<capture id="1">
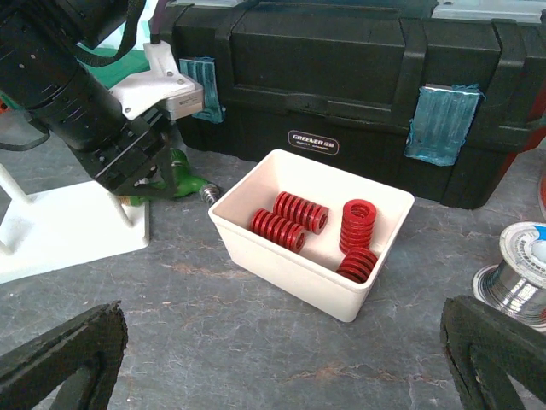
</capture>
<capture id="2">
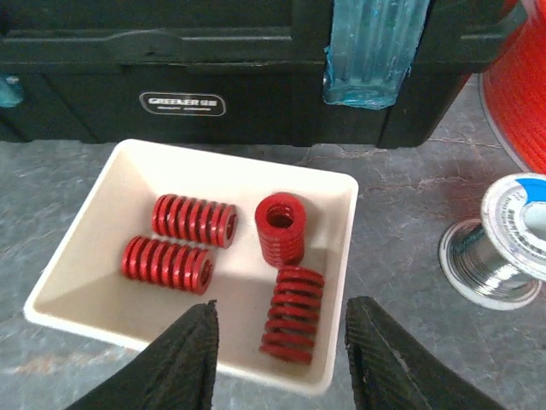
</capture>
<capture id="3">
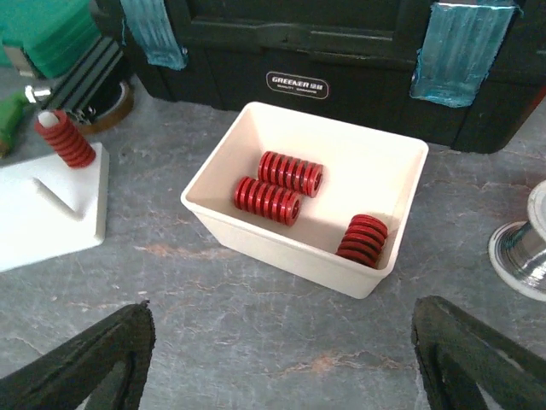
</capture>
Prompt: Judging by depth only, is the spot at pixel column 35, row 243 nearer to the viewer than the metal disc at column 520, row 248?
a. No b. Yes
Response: a

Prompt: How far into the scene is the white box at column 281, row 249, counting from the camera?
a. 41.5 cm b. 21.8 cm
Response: b

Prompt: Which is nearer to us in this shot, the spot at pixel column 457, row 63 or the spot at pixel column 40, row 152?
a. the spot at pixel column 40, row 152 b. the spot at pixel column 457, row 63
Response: b

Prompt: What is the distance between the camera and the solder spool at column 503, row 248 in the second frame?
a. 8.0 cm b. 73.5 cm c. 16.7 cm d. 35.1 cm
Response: c

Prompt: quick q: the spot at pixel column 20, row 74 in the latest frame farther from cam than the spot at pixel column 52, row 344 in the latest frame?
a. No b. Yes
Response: b

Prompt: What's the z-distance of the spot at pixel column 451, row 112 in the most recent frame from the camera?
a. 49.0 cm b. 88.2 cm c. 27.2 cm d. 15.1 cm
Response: c

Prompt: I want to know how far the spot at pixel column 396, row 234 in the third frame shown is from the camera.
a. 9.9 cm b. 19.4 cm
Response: b

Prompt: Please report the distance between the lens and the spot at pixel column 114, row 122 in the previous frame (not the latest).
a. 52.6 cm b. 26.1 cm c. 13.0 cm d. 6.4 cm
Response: b

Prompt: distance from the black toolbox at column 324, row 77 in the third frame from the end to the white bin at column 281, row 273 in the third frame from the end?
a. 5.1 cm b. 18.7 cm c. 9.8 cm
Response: b

